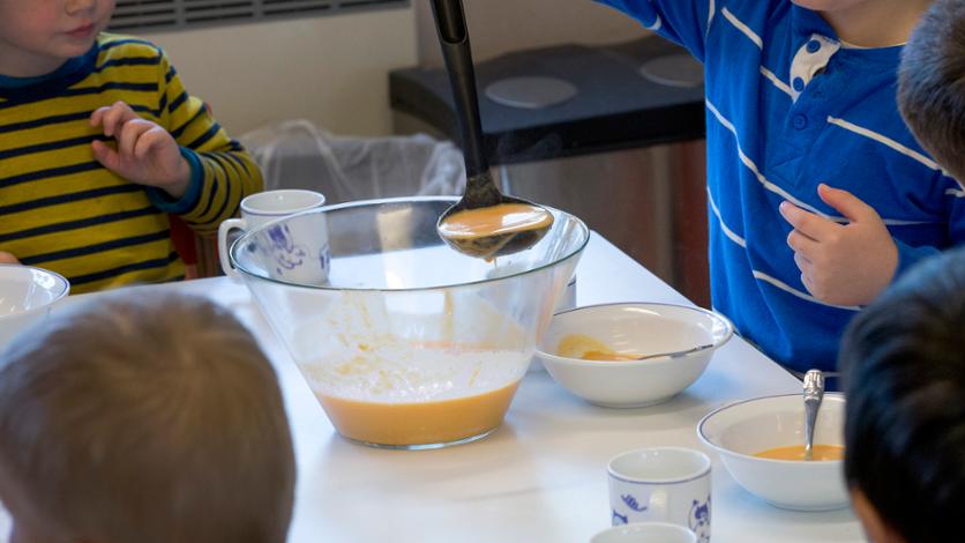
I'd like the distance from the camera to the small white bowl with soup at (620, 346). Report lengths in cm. 193 cm.
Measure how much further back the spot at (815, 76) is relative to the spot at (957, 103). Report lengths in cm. 35 cm.
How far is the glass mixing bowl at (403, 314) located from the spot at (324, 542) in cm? 21 cm.
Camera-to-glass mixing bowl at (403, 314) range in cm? 172 cm.
